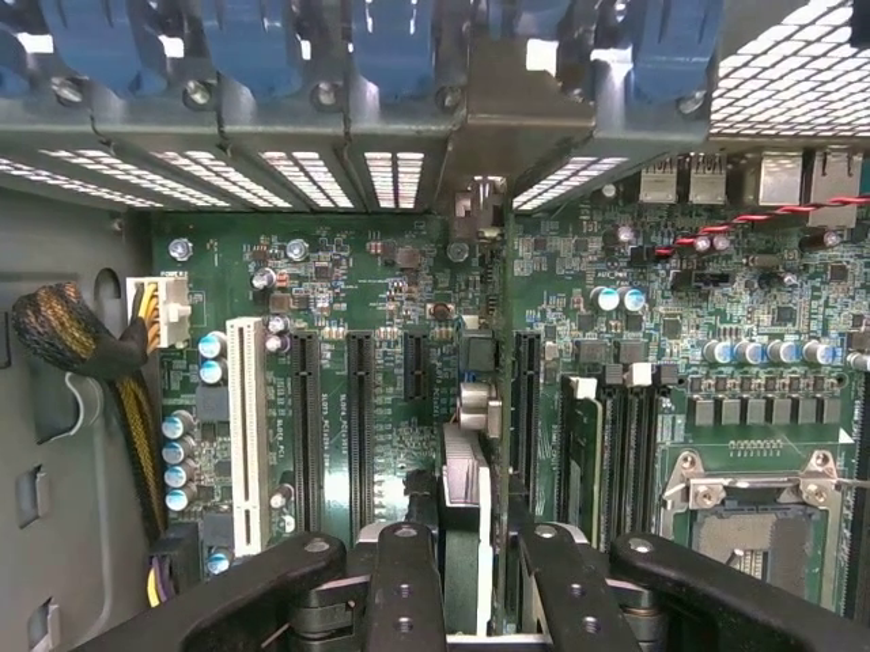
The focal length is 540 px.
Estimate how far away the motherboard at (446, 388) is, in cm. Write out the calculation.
Actual size ≈ 27.4 cm
Edge pixels: (161, 372), (860, 413)
Size in the image = √((860 - 161)² + (413 - 372)²) = 700 px
Distance from the camera = focal length · actual size / size in the image = 540 · 27.4 / 700 = 21.1 cm
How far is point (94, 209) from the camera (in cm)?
16.7
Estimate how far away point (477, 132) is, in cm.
9.0
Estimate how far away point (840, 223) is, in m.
0.176
